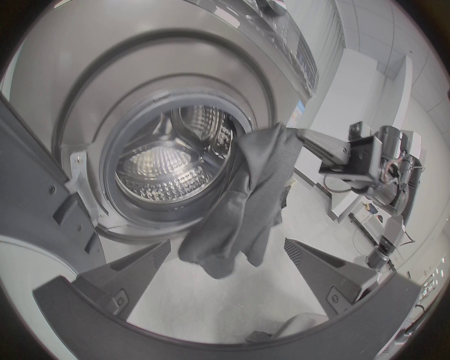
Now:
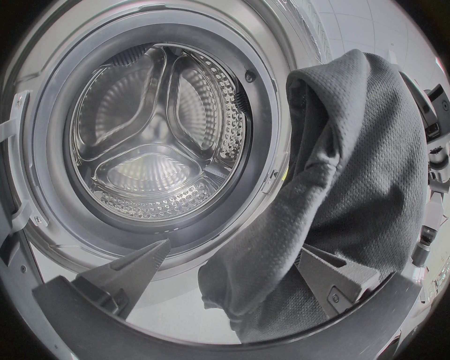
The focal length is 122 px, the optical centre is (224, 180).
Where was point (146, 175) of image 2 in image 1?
[155, 162]
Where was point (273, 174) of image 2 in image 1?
hidden
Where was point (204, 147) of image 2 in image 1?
[203, 138]
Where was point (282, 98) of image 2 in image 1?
[260, 123]
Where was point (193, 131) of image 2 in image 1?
[193, 126]
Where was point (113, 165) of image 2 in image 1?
[128, 157]
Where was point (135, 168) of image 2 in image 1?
[145, 158]
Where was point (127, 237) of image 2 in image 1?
[152, 214]
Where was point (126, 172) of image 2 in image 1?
[139, 161]
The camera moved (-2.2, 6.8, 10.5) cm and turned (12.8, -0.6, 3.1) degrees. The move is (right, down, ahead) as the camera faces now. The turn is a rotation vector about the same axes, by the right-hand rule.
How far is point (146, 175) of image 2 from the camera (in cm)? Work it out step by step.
Match in image 1: (155, 162)
Lens distortion: too large to triangulate
Depth ≈ 37.9 cm
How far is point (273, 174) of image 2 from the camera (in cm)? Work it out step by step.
Match in image 1: hidden, so can't triangulate
Depth ≈ 26.9 cm
